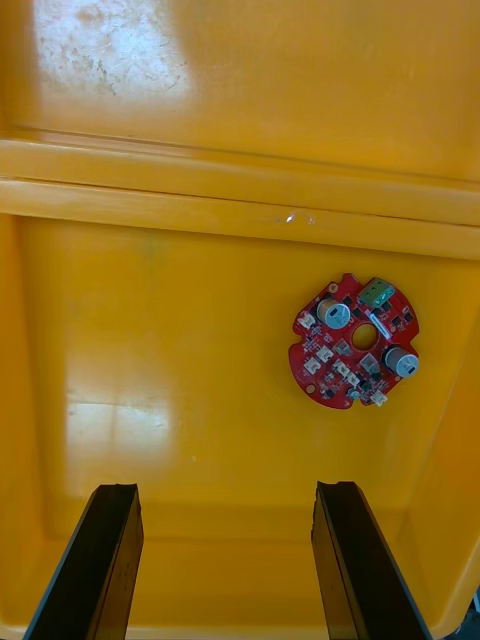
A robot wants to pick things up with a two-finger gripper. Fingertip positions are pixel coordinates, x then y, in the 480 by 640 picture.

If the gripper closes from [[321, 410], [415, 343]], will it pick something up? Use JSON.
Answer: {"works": true}

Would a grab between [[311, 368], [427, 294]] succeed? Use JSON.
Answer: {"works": false, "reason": "finger_hits_object"}

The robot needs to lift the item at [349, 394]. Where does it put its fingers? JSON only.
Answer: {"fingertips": [[300, 396], [415, 331]]}

